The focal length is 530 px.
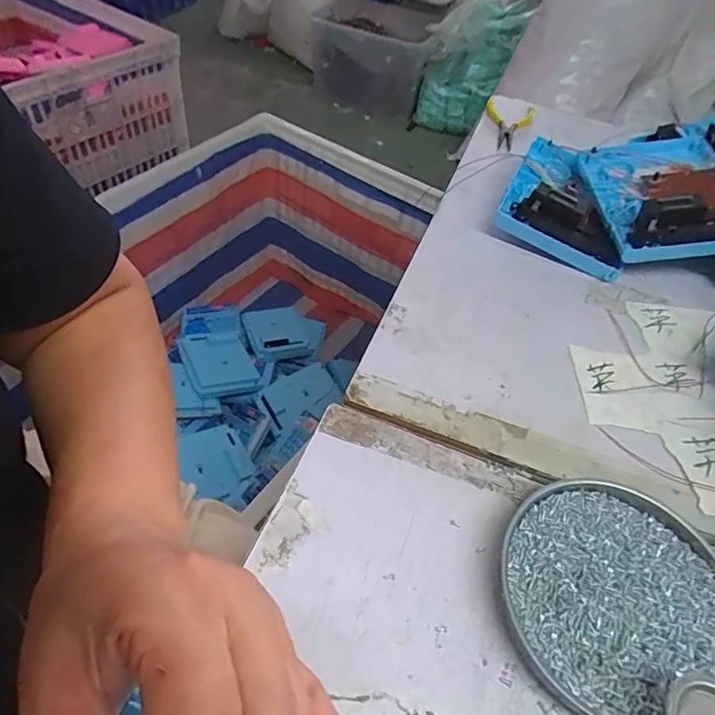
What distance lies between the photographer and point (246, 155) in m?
1.120

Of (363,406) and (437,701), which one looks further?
(363,406)

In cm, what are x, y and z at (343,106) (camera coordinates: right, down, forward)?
(-5.8, -104.8, 221.8)

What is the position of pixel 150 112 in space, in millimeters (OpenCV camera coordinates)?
(-583, -690, 1494)

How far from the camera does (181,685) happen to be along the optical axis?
5.16 inches

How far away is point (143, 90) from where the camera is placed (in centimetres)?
145.0

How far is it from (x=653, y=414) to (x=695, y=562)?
119 millimetres

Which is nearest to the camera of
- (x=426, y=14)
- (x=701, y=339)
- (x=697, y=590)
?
(x=697, y=590)

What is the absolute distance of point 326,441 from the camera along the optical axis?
1.238 feet

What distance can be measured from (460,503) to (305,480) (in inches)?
4.12

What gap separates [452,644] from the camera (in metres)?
0.301

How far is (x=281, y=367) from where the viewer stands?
1.191m

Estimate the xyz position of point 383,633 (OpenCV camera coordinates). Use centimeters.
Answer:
(1.5, 15.7, 30.1)

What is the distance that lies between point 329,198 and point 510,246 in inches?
28.96

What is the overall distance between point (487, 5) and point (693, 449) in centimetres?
203.9

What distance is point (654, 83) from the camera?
5.585 feet

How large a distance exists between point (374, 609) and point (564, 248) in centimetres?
37.3

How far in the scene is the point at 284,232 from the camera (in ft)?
4.473

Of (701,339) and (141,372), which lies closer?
(141,372)

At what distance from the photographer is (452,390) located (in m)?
0.403

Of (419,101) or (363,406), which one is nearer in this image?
(363,406)

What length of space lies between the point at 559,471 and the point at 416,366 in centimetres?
12.8

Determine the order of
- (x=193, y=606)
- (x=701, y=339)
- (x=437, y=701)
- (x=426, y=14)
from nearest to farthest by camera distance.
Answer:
(x=193, y=606), (x=437, y=701), (x=701, y=339), (x=426, y=14)
